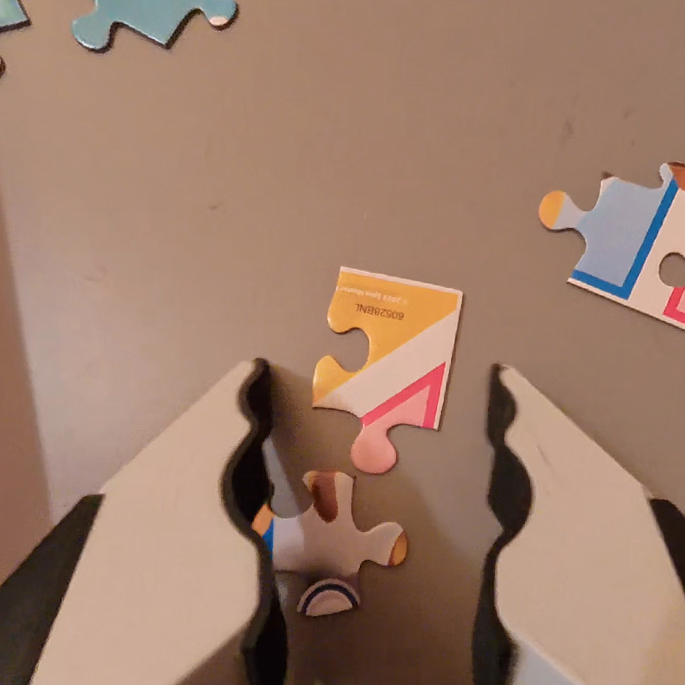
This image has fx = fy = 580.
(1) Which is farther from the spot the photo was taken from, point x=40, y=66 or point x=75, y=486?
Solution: point x=40, y=66
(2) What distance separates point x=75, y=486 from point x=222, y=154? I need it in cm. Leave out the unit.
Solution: 10
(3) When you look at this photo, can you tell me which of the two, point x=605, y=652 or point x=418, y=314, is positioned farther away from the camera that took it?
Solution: point x=418, y=314
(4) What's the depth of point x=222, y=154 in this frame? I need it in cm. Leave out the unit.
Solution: 17
